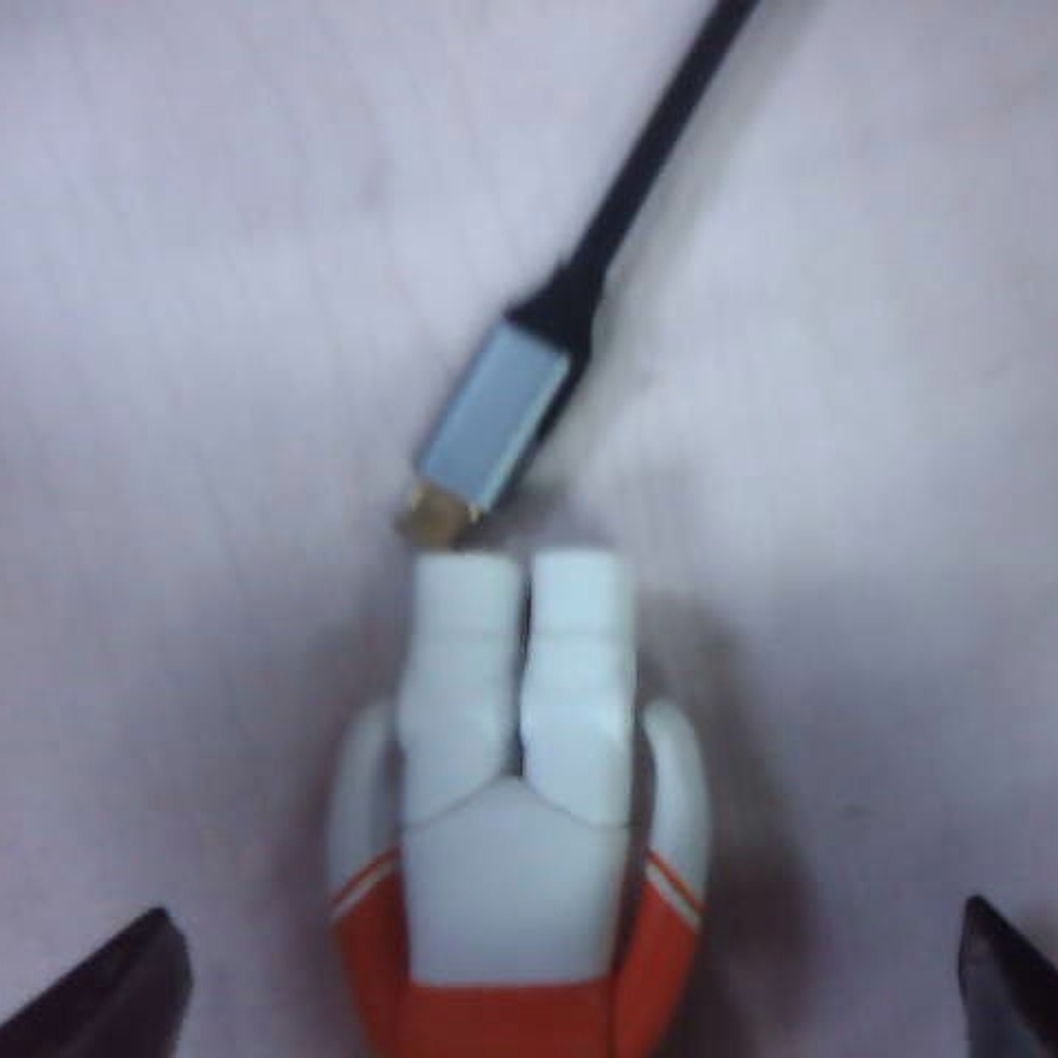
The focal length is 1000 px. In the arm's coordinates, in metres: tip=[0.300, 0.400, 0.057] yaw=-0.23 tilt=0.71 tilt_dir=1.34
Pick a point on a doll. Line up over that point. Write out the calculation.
Doll: pixel (516, 847)
Spot straight below the gripper: (579, 913)
Offset right in the image ≈ -0.005 m
Offset up in the image ≈ 0.006 m
Image right, in the arm's axes = (cos(yaw), sin(yaw)) = (cos(-0.23), sin(-0.23)) = (0.974, -0.228)
Image up, in the arm's axes = (-sin(yaw), cos(yaw)) = (0.228, 0.974)
Move = offset right * image right + offset up * image up = -0.005 * (0.974, -0.228) + 0.006 * (0.228, 0.974) = (-0.004, 0.007) m
Goal = tip + move = (0.300, 0.400) + (-0.004, 0.007) = (0.296, 0.407) m
Distance to move = sqrt((-0.004)^2 + 0.007^2) = 0.008 m
Lined up before the move (within 0.02 m)? 0.008 < 0.02, so yes
